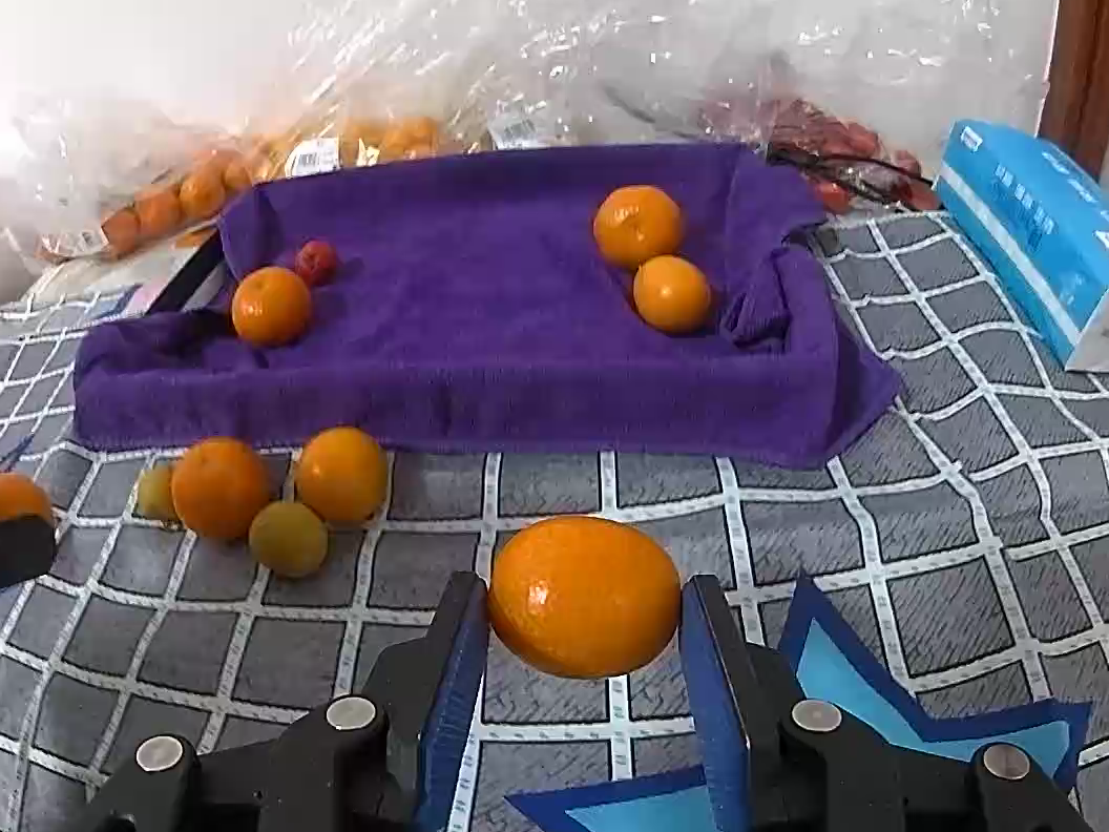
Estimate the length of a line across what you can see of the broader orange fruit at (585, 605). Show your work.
Physical size ≈ 3.0 cm
Endpoints: (585, 516), (585, 679)
Apparent size = 679 - 516 = 163 px
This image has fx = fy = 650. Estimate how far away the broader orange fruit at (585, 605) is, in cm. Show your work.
Depth = focal length × physical size / apparent size = 650 × 3.0 / 163 = 12.0 cm
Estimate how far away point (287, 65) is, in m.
0.39
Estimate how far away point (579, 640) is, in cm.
10.7
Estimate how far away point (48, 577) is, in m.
0.20
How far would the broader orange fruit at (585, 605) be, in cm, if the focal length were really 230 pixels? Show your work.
Depth = focal length × physical size / apparent size = 230 × 3.0 / 163 = 4.2 cm
